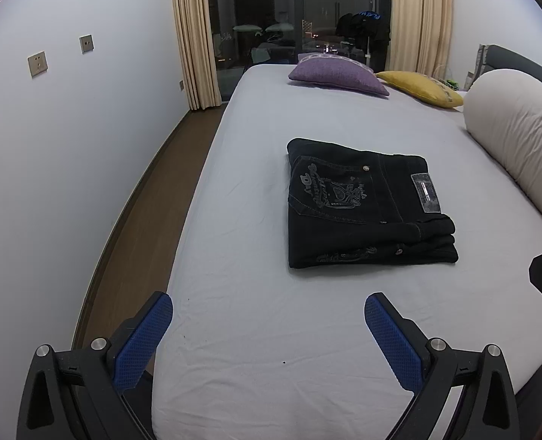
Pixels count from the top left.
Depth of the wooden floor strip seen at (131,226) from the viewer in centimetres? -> 114.4 centimeters
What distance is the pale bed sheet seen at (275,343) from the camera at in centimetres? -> 19.9 centimeters
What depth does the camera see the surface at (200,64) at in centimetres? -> 167.8 centimeters
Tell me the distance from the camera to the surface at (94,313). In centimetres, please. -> 78.1 centimeters
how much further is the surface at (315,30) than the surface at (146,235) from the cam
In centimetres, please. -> 93.5 centimeters
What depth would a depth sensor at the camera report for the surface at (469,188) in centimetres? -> 36.8 centimeters
